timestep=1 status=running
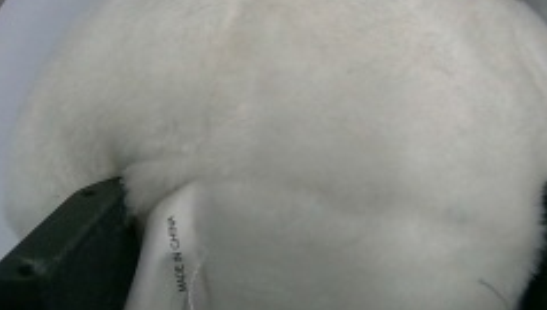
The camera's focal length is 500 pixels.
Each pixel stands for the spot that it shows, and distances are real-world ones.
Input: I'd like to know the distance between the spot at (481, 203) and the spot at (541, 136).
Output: The distance is about 22 mm.
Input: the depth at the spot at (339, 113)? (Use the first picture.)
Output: Roughly 86 mm.
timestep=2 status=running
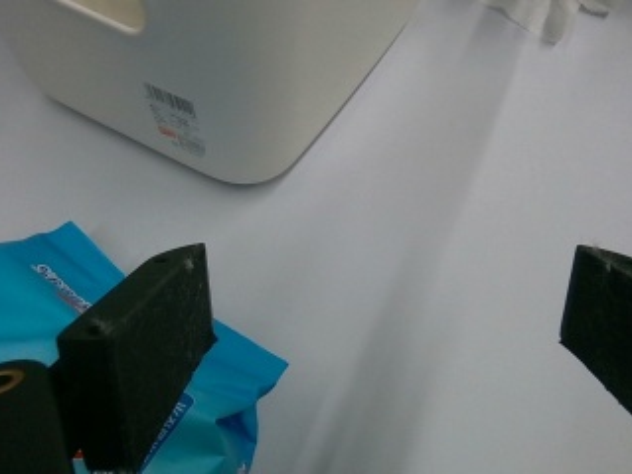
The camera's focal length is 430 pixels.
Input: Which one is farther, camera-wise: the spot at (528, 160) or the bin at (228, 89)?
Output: My answer is the spot at (528, 160).
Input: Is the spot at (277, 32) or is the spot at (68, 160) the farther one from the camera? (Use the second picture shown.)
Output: Farther: the spot at (68, 160)
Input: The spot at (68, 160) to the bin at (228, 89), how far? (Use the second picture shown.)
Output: It's about 125 mm.
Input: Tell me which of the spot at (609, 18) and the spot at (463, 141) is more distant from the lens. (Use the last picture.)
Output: The spot at (609, 18) is more distant.
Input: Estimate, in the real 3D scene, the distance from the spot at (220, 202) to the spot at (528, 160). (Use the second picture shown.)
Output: About 192 mm.
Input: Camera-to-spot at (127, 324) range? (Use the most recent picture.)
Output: Estimated at 67 mm.
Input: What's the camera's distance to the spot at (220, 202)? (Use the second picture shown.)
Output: The depth is 234 mm.
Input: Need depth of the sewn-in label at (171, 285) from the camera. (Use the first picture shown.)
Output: Estimated at 85 mm.
